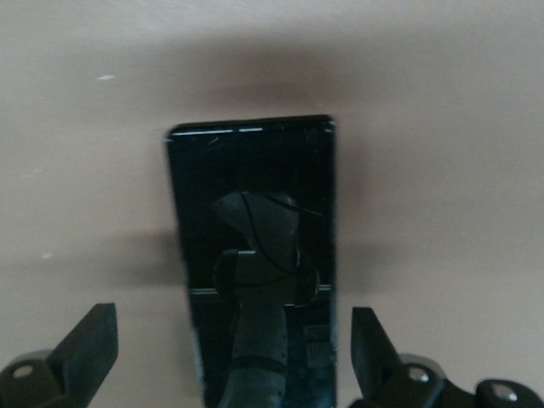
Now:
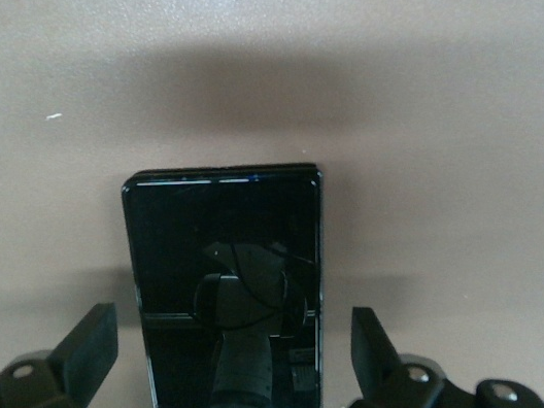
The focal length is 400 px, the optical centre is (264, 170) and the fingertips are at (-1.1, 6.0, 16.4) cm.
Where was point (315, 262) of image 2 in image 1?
[327, 216]
